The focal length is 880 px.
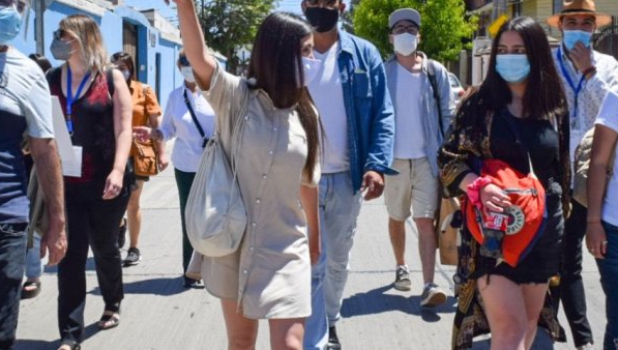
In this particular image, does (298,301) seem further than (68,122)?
No

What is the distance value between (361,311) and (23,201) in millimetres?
3154

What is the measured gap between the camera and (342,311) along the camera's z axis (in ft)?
20.8

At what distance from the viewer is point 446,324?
19.6 feet

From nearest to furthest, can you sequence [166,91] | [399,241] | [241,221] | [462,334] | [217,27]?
[241,221], [462,334], [399,241], [166,91], [217,27]

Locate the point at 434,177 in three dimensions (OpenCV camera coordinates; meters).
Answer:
(0.91, 0.02, 6.37)

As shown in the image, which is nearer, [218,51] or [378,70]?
[378,70]

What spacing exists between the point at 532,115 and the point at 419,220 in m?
2.64

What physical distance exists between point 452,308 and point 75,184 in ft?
9.32

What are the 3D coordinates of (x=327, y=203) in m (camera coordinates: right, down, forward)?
(0.10, 0.16, 4.82)

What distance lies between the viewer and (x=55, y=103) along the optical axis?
13.8 feet

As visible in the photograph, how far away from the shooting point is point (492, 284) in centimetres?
374

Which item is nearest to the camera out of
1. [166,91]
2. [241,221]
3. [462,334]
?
[241,221]

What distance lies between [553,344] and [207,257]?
110 inches

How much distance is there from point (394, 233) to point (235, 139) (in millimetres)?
3596

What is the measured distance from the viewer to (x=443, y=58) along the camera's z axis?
49232 millimetres

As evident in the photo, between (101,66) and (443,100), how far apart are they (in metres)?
2.47

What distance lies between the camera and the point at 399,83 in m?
6.37

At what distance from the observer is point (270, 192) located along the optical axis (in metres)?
3.50

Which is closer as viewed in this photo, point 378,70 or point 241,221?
point 241,221

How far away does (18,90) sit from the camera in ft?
12.1

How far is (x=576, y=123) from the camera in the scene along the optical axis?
5.04 meters

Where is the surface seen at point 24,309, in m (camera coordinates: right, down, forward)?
(-2.08, 0.98, 6.48)
